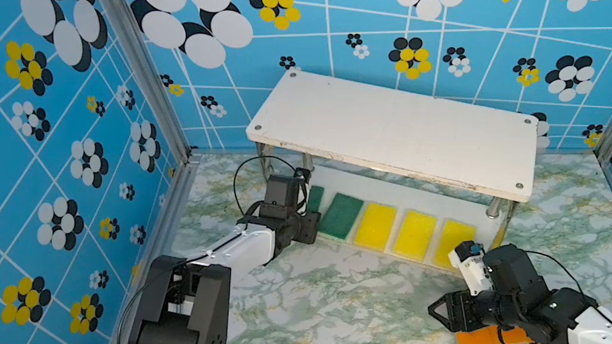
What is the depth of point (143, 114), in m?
1.072
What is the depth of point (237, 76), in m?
1.093
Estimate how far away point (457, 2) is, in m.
0.947
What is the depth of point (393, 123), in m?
0.796
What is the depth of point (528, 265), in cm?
65.3
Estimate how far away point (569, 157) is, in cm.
122.0
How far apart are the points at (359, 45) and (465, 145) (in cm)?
42.0
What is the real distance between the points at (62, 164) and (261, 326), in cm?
48.5
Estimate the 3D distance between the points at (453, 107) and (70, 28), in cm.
72.7
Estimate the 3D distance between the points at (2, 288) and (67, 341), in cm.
17.3
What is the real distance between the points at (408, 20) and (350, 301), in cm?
63.3
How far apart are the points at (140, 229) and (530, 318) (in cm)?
89.8
